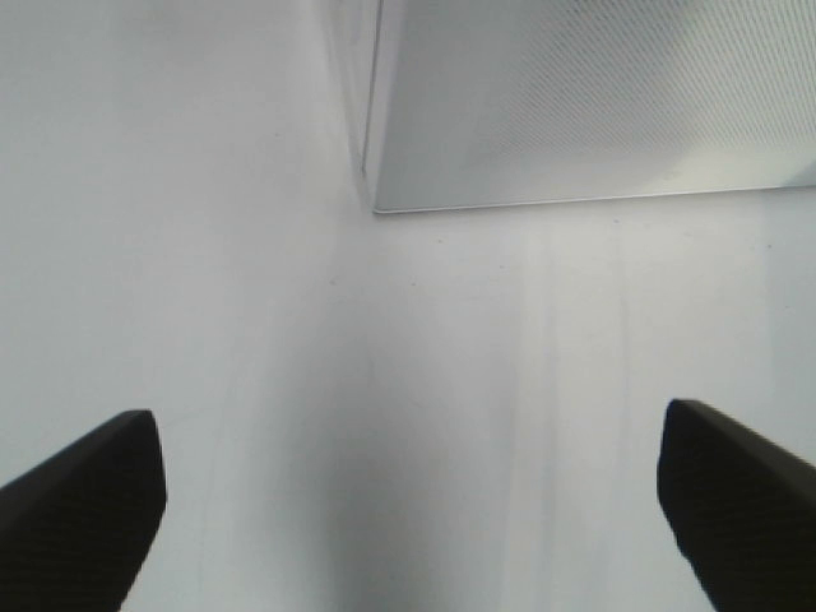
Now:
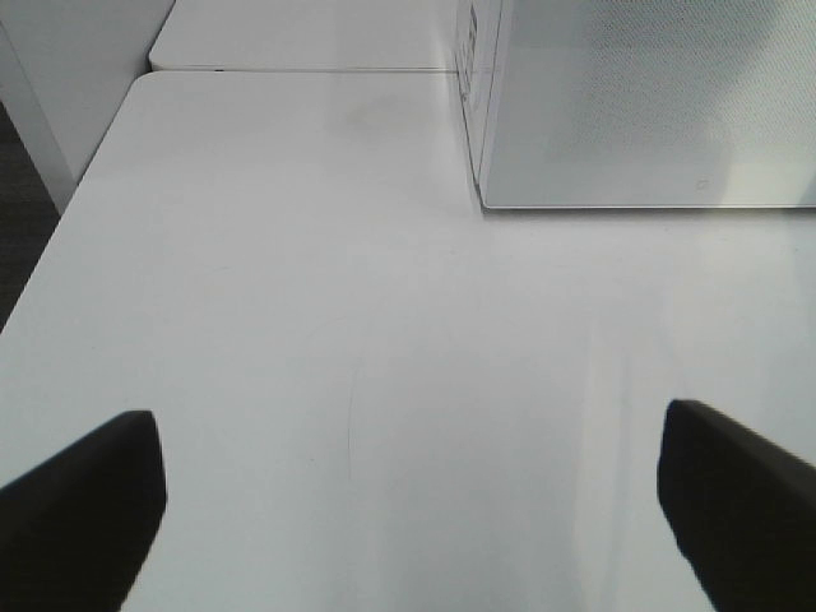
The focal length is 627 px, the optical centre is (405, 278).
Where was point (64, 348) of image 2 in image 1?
out of view
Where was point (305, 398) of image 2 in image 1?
hidden
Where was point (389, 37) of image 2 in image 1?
out of view
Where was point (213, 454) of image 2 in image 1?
out of view
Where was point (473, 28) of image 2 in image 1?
out of view
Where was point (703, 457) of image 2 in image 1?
on the gripper
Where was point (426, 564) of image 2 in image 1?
out of view
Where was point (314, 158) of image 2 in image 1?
[105, 112]
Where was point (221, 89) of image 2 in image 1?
out of view
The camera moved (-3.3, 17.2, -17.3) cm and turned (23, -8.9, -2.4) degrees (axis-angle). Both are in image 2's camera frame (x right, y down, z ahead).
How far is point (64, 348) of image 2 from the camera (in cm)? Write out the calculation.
In image 1: out of view, so can't triangulate
Estimated depth ~ 44.2 cm
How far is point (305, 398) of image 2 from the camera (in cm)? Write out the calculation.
In image 1: hidden, so can't triangulate
Estimated depth ~ 41.7 cm
